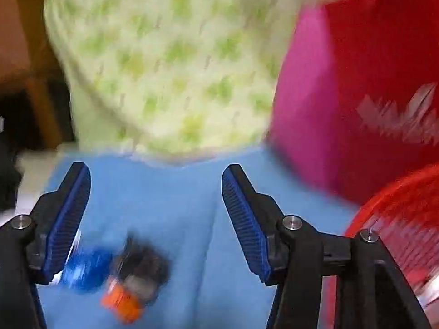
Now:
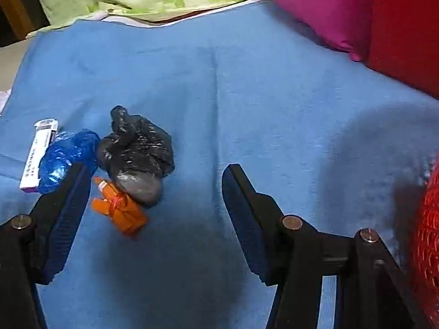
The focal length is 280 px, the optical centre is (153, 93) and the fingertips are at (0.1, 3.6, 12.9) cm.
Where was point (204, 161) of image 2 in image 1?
[192, 279]
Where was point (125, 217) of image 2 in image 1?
[126, 309]
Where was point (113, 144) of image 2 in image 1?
[123, 258]
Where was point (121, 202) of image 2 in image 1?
[124, 297]
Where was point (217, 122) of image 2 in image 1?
[207, 251]
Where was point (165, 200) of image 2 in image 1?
[158, 302]
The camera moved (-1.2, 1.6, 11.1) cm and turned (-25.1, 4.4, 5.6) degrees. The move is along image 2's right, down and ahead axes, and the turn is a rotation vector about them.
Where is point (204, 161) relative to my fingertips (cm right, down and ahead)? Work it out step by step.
In image 1: (192, 279)
Lens distortion: too large to triangulate
Estimated depth ≈ 29.2 cm
Right of the camera ≈ 5.4 cm
Down from the camera ≈ 7.4 cm
Offset = (right, down, depth) - fingertips = (5.4, 7.4, 29.2) - (0.1, 3.6, 12.9) = (5.3, 3.8, 16.3) cm
Would closing now pinch that exact spot? no
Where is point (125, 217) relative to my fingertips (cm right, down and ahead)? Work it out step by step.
In image 1: (126, 309)
Lens distortion: too large to triangulate
Estimated depth ≈ 24.7 cm
Right of the camera ≈ -2.7 cm
Down from the camera ≈ 11.8 cm
Offset = (right, down, depth) - fingertips = (-2.7, 11.8, 24.7) - (0.1, 3.6, 12.9) = (-2.8, 8.2, 11.8) cm
Would closing now pinch that exact spot? no
